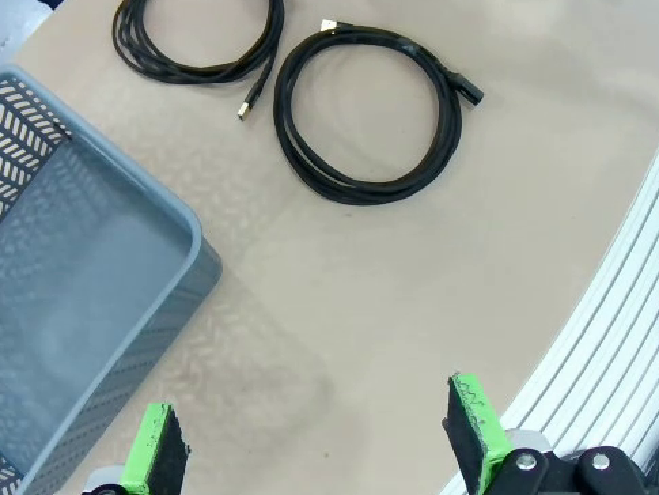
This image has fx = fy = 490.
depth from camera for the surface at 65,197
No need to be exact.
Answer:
0.40 m
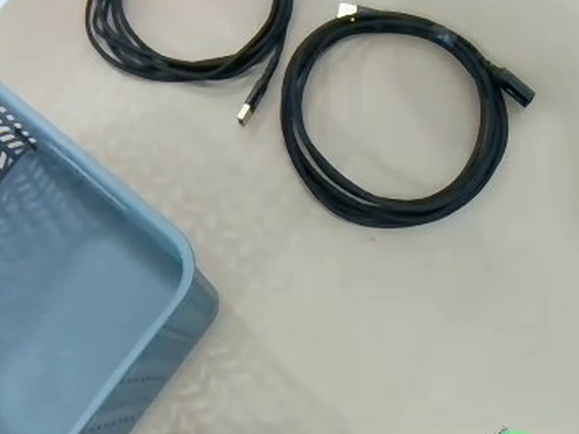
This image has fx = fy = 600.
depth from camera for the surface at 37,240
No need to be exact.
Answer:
0.42 m
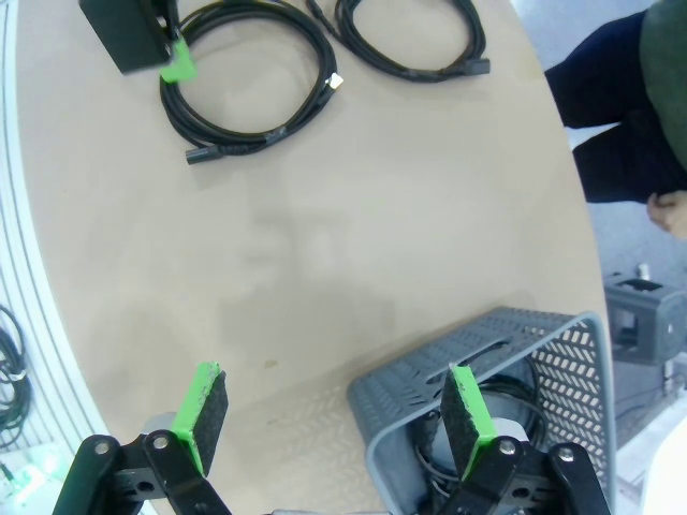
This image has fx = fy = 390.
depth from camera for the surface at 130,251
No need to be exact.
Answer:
0.33 m
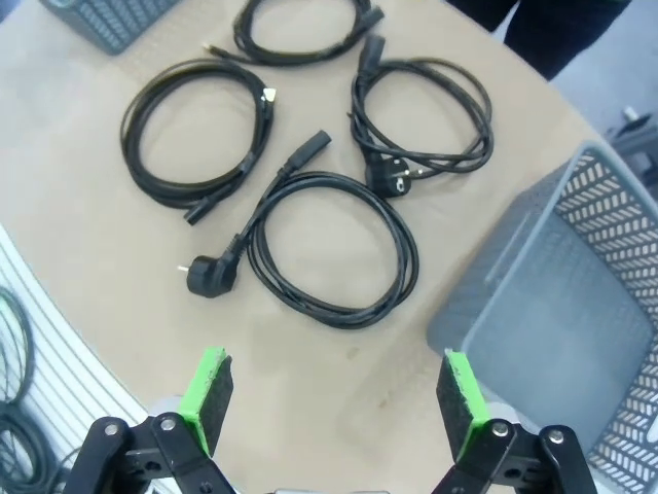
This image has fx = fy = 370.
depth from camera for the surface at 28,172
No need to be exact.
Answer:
0.36 m
